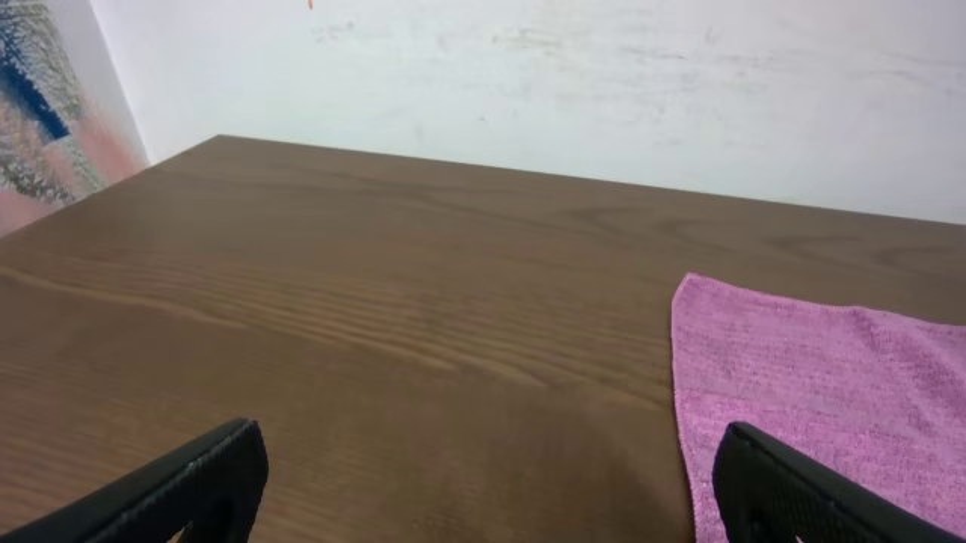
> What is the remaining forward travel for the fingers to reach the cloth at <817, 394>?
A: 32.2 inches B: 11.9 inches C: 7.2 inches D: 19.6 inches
C
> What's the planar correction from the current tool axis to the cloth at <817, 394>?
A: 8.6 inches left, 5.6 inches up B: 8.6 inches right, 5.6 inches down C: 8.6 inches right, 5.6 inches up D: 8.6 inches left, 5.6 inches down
B
